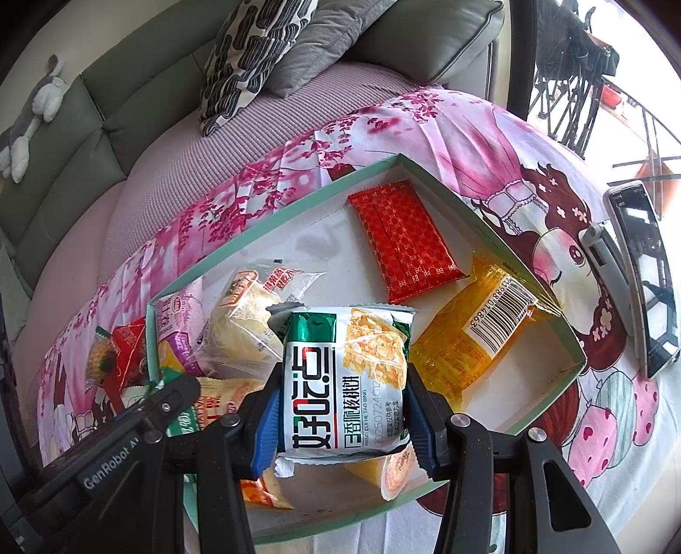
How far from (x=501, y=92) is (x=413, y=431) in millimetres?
1061

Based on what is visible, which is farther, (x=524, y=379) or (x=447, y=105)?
(x=447, y=105)

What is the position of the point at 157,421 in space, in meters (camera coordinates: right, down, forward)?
(-0.082, 0.062, 0.086)

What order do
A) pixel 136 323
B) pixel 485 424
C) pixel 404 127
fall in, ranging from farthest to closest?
pixel 404 127, pixel 136 323, pixel 485 424

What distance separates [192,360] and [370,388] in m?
0.15

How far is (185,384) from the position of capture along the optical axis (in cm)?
13.2

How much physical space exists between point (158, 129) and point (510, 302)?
3.205ft

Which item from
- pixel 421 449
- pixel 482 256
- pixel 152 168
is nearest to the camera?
pixel 421 449

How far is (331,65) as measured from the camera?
446mm

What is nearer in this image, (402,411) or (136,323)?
(402,411)

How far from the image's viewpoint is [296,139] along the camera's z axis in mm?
341

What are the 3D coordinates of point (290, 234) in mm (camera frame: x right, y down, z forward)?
(-46, -40, 247)

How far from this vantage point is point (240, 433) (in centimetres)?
6.8

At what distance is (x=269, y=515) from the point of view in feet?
0.43

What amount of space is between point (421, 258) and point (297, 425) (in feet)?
0.48

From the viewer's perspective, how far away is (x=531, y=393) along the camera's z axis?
132mm

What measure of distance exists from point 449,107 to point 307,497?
46.3 centimetres

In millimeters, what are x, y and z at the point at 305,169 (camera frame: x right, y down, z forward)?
(-42, -127, 298)

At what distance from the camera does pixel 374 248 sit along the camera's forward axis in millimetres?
208

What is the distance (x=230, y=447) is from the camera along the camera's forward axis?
61mm

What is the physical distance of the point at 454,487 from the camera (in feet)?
0.15

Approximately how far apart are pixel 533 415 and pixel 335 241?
20.0 cm

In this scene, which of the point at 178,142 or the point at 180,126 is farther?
the point at 180,126
